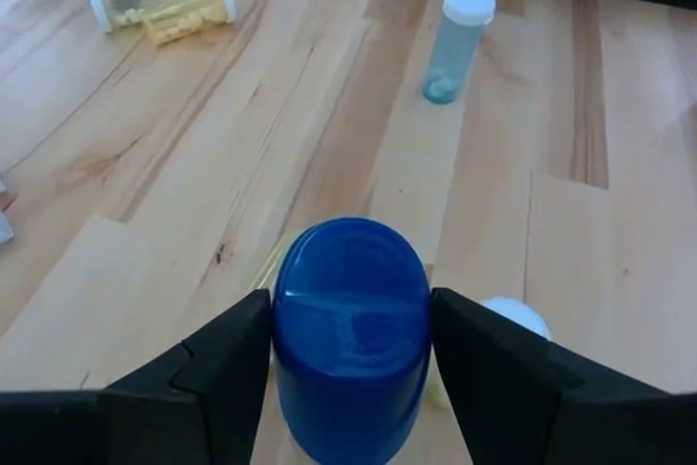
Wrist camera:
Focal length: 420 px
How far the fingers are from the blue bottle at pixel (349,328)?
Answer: 17 mm
